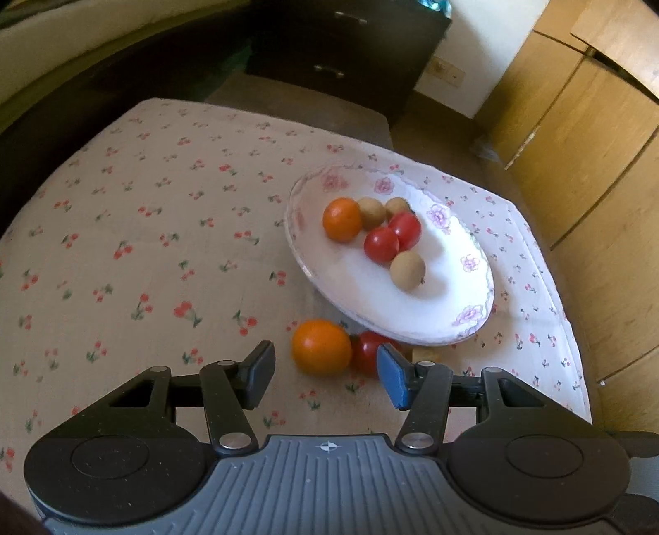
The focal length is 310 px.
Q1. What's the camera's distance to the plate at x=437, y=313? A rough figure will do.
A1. 23 centimetres

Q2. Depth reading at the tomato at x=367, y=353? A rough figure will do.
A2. 18 centimetres

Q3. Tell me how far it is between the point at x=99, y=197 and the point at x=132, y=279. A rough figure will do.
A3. 9 centimetres

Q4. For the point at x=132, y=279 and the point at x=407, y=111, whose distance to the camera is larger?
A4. the point at x=407, y=111

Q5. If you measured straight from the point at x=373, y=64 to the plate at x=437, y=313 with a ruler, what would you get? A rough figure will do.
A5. 88 centimetres

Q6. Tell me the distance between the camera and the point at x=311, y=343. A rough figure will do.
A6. 17 centimetres

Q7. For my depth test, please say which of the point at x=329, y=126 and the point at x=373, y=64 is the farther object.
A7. the point at x=373, y=64

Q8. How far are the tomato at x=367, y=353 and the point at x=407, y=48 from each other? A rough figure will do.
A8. 95 centimetres

